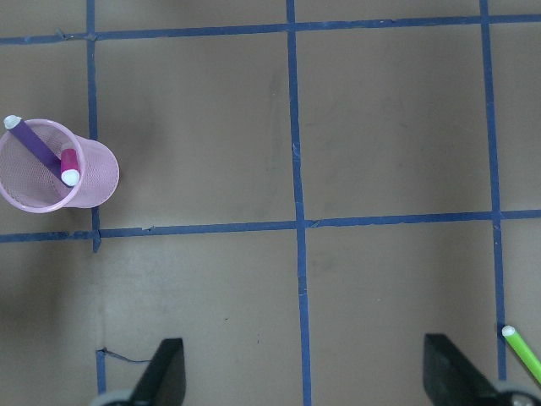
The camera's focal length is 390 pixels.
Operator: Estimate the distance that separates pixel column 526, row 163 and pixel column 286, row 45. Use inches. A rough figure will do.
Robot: It's about 13 in.
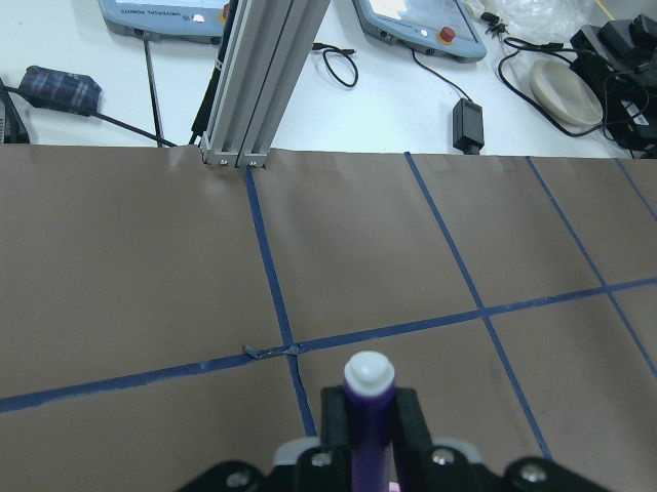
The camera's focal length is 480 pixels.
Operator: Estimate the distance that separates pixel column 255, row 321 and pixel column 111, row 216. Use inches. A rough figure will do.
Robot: It's about 6 in.
